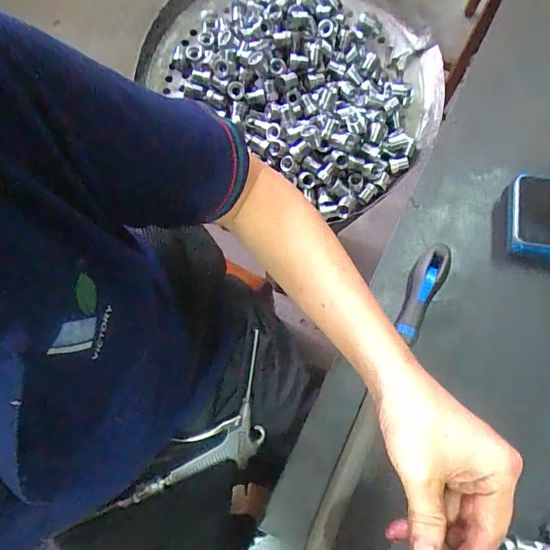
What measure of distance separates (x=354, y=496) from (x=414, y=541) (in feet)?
0.551

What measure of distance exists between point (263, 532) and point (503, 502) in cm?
24.2

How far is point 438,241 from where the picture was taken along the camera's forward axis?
47.0 cm

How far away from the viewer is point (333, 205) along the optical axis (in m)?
0.519

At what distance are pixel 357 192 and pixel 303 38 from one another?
0.726 feet

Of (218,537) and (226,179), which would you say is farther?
(218,537)

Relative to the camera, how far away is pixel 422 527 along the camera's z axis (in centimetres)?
25.3

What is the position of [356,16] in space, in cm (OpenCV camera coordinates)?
(11.2, -35.6, 58.9)

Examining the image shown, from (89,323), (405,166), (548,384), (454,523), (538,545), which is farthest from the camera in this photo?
(405,166)

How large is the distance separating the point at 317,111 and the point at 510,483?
17.33 inches

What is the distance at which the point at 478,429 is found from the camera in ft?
0.840

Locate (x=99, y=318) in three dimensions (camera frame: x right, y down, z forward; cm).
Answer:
(-10.4, 2.6, 25.4)

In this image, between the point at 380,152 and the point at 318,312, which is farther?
the point at 380,152

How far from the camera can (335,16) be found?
56.1cm

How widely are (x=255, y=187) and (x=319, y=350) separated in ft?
2.454

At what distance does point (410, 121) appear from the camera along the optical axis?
563 millimetres

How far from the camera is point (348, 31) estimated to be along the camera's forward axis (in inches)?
22.54

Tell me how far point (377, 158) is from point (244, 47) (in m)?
0.221

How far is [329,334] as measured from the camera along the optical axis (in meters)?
0.328

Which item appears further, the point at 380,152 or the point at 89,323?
the point at 380,152

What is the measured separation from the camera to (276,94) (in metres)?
0.537

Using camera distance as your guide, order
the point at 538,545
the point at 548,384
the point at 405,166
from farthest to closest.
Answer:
1. the point at 405,166
2. the point at 548,384
3. the point at 538,545

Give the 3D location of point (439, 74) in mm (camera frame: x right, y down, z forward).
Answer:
(214, -261, 558)
